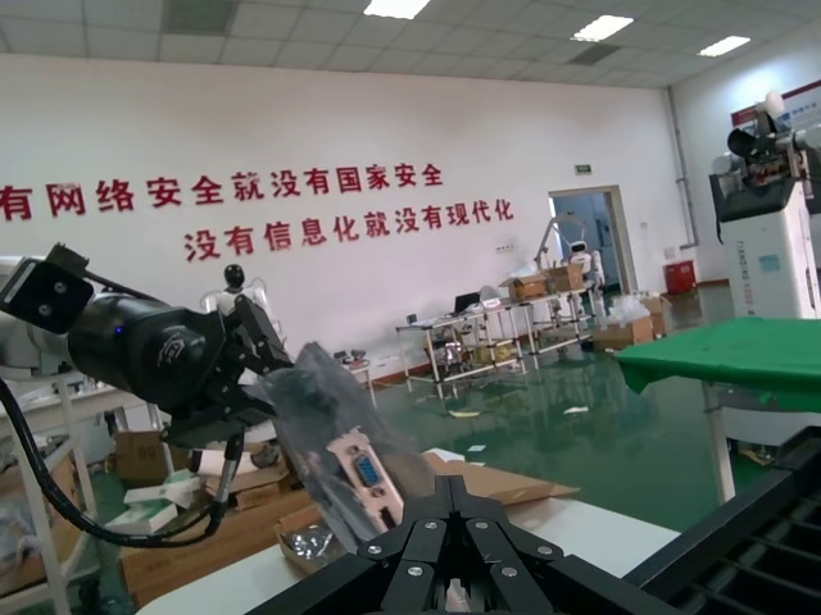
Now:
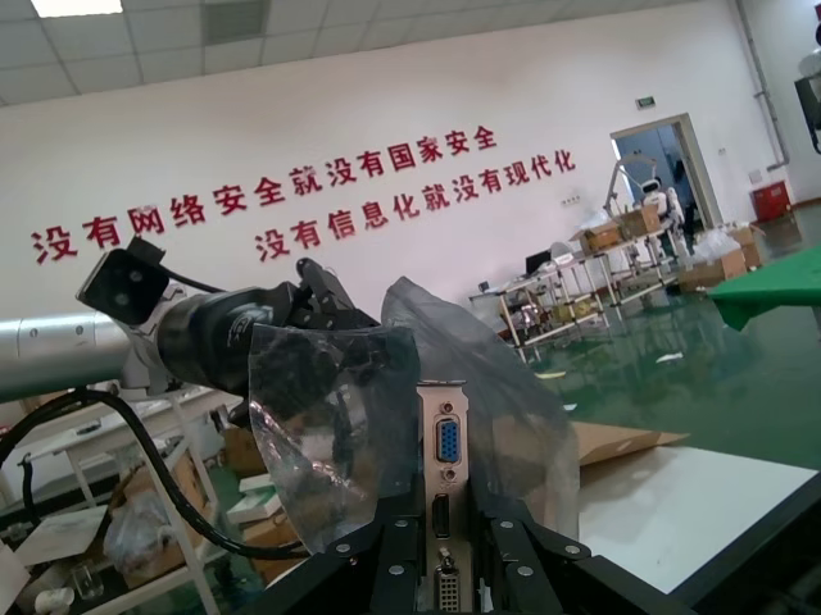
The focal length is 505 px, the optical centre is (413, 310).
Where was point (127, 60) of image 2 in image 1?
[73, 29]
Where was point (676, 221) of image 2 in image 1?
[597, 282]
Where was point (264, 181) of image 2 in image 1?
[204, 180]
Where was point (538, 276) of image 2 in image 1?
[465, 315]
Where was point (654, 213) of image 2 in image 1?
[579, 272]
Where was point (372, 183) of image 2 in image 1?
[315, 201]
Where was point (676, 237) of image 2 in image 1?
[596, 297]
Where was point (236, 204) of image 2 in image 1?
[170, 198]
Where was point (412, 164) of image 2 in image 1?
[358, 188]
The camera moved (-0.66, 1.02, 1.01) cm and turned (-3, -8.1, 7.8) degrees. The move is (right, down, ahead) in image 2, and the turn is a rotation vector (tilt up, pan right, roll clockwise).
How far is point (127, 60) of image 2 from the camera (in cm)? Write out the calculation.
In image 1: (73, 29)
Lens distortion: small
With the camera's turn undone = (73, 29) rotated by (3, 8.1, -7.8) degrees = (127, 61)
Disparity in y = 61 − 60 = 1 px, too small to triangulate
Depth by eye ≈ 413.3 cm
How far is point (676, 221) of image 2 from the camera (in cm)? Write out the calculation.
In image 1: (597, 282)
Lens distortion: small
With the camera's turn undone = (597, 282) rotated by (3, 8.1, -7.8) degrees = (676, 221)
Disparity in x = 676 − 676 = 0 px, too small to triangulate
Depth by eye ≈ 525.5 cm
